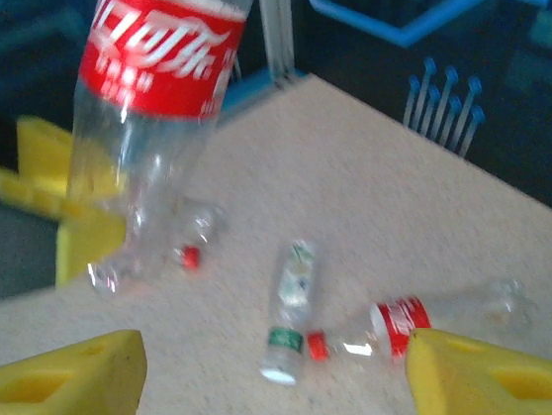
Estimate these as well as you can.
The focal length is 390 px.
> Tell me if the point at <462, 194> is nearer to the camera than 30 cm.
no
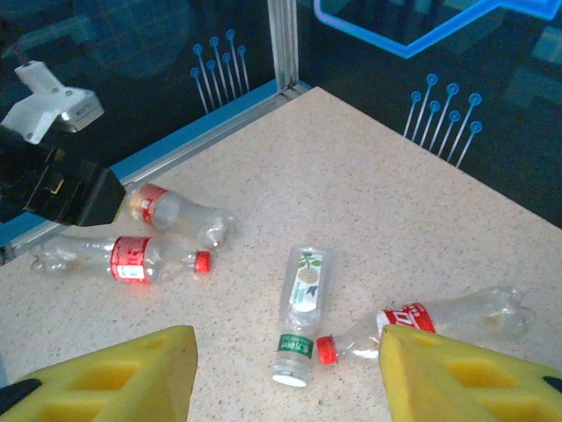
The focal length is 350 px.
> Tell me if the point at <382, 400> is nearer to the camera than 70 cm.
yes
